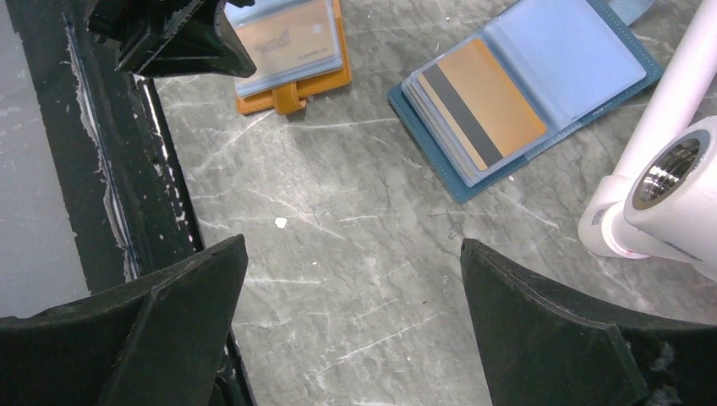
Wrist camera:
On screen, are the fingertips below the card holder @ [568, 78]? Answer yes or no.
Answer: Yes.
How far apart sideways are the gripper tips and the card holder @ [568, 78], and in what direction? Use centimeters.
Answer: Right: 14.6 cm.
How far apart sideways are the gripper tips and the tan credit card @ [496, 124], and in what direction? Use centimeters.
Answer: Right: 9.8 cm.
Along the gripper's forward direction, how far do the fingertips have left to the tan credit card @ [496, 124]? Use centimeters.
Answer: Approximately 12.6 cm.
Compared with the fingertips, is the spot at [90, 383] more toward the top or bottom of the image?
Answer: Bottom.
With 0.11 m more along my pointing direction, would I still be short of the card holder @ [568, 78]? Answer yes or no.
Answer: Yes.
